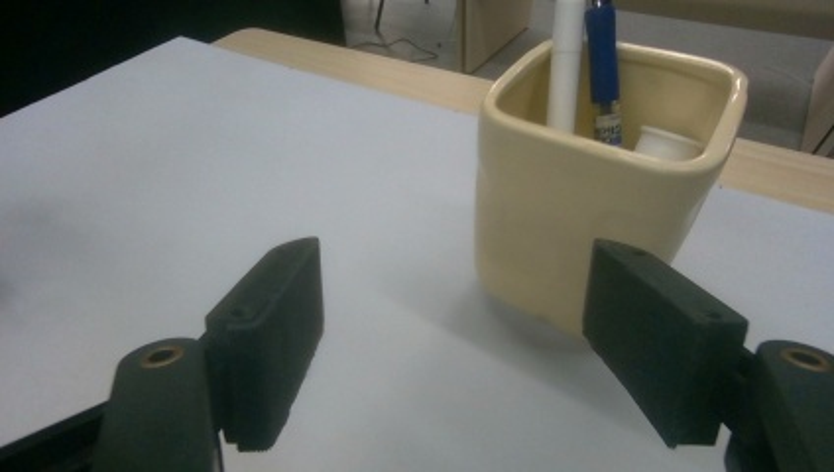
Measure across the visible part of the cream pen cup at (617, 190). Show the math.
Real span ≈ 7.8 cm
Endpoints: (478, 150), (697, 213)
Span in pixels = √((697 - 478)² + (213 - 150)²) = 228 px
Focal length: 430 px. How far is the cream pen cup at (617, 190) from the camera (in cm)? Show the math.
Distance = focal length · real span / span in pixels = 430 · 7.8 / 228 = 14.7 cm
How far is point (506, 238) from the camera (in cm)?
18.7
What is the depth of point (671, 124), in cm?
18.9
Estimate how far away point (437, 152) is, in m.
0.329
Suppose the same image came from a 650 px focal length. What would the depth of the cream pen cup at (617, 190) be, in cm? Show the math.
Distance = focal length · real span / span in pixels = 650 · 7.8 / 228 = 22.2 cm
